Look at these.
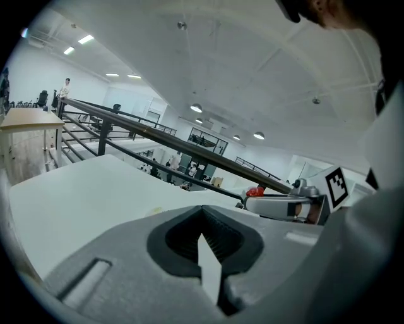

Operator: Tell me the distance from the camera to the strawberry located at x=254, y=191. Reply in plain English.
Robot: Around 0.14 m.
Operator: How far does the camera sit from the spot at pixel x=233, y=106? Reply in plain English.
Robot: Roughly 4.44 m.
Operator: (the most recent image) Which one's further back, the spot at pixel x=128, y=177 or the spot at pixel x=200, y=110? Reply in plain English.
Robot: The spot at pixel x=200, y=110 is deeper.
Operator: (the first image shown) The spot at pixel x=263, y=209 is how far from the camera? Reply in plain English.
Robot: 0.12 m from the camera.
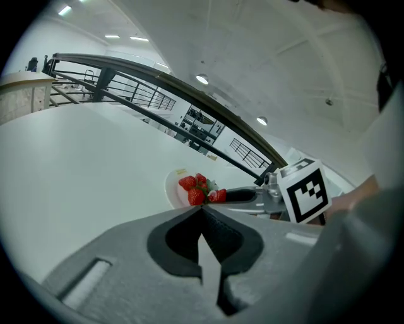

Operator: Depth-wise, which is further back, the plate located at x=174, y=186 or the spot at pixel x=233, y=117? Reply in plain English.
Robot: The spot at pixel x=233, y=117, it's more distant.
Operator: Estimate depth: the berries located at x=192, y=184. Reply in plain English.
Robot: I'd say 0.19 m.
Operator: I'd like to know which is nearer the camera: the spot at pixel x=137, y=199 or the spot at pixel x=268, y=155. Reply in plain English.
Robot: Looks like the spot at pixel x=137, y=199.
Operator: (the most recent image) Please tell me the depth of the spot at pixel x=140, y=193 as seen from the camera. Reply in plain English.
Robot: Close to 0.14 m.
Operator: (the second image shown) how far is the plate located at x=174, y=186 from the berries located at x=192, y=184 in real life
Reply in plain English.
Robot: Straight line: 0.04 m.
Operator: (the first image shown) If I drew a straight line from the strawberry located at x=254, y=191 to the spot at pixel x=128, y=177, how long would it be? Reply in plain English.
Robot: My estimate is 0.54 m.
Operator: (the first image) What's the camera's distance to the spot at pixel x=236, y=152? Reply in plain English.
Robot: Close to 8.06 m.
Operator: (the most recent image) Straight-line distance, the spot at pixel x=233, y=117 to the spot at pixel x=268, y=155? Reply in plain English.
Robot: It comes to 0.37 m.
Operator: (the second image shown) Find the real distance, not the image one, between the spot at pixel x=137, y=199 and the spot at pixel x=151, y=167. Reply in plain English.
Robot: Around 0.09 m.
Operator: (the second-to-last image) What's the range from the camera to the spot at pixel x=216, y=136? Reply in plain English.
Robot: Close to 7.68 m.
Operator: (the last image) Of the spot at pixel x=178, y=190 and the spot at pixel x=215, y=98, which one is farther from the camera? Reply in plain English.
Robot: My answer is the spot at pixel x=215, y=98.
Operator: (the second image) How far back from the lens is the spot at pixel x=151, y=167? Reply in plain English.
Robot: About 0.21 m from the camera.
